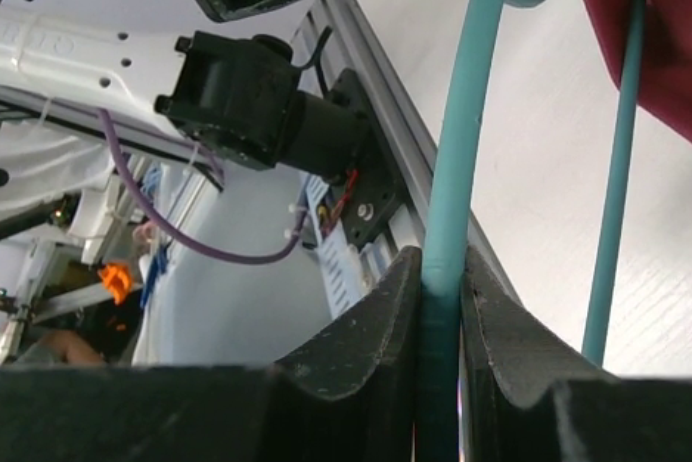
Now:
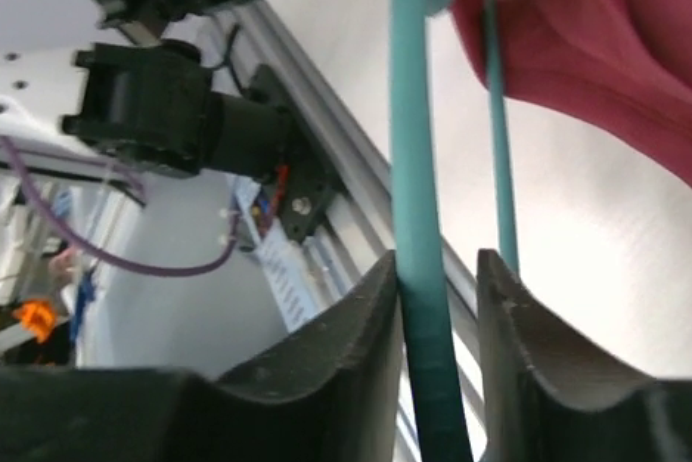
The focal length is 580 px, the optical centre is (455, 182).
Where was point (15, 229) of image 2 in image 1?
[108, 196]
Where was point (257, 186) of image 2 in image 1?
[326, 186]
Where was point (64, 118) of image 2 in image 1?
[158, 98]
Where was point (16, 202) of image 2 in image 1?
[114, 172]
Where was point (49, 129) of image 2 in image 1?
[145, 107]
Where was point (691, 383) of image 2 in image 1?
on the gripper
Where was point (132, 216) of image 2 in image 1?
[209, 199]
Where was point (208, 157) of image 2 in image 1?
[284, 151]
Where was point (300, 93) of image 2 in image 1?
[380, 101]
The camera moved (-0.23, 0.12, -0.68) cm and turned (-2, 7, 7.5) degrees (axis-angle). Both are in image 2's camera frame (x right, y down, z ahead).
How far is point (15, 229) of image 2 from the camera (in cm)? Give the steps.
In image 1: (108, 196)
Lens distortion: too large to triangulate
Depth by eye ≈ 122.2 cm
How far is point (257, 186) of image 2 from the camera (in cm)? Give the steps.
In image 1: (326, 186)
Lens distortion: small
Corrected for the turn = (326, 186) rotated by (2, -7, -7.5) degrees = (250, 188)
Shift in x = 250 - 257 = -7 px, too small to triangulate
Depth by eye ≈ 51.9 cm
